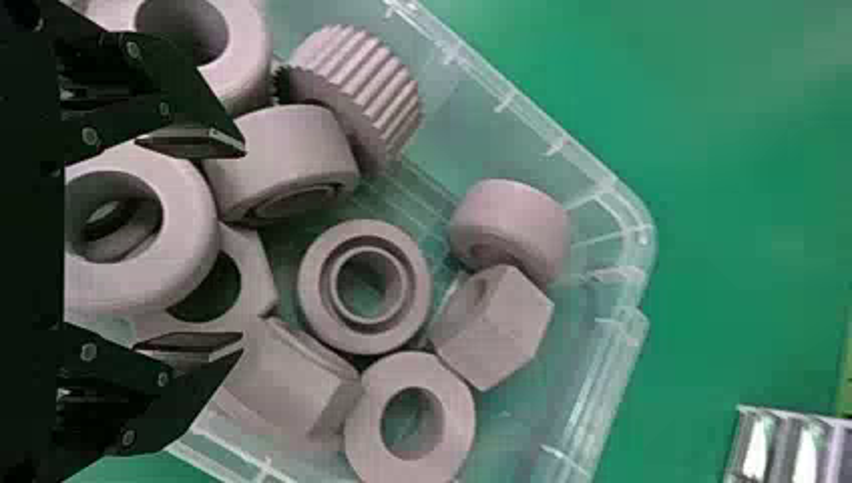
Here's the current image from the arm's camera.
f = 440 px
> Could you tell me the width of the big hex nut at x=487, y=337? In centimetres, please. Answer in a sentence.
For the big hex nut at x=487, y=337, the width is 8.7 centimetres.
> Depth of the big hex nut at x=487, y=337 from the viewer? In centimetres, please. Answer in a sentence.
The big hex nut at x=487, y=337 lies at roughly 30.7 centimetres from the camera.
